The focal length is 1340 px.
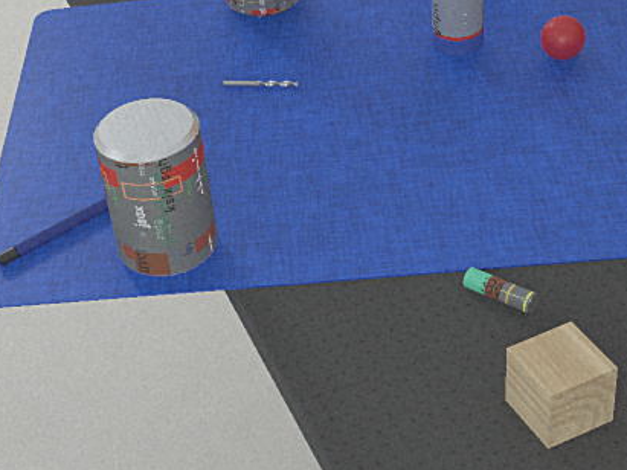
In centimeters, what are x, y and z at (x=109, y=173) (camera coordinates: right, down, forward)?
(-14.0, -4.2, 90.8)

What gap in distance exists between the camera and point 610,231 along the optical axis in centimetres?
96.1

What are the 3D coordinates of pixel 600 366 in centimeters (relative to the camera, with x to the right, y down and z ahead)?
(16.8, 7.7, 80.0)

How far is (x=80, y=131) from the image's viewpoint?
1.110 meters

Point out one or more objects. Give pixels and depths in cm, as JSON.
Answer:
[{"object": "pen", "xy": [52, 232], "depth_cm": 99.6}, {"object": "battery", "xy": [501, 290], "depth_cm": 90.6}]

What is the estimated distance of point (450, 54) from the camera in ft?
3.780

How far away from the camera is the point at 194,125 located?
912 millimetres

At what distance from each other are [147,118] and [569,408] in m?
0.344

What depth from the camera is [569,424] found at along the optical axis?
810 mm

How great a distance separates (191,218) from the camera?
0.933 meters

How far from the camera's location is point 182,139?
0.899m

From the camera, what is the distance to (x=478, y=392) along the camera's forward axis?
853 mm
